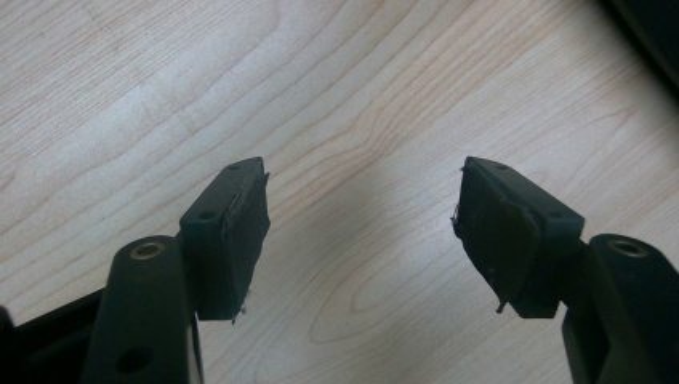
Input: Find the distance between pixel (x=327, y=304) and pixel (x=505, y=324). (Unit: cm) Just the number.
Output: 7.9
Input: how about pixel (x=505, y=324), is it farther than 10 centimetres from the camera
Output: yes
Input: How far is pixel (x=261, y=295) located from pixel (x=618, y=256), in cm? Just the number.
Output: 12.3
Input: Which has the larger distance to the camera, pixel (x=618, y=256) or pixel (x=327, y=304)?
Output: pixel (x=327, y=304)
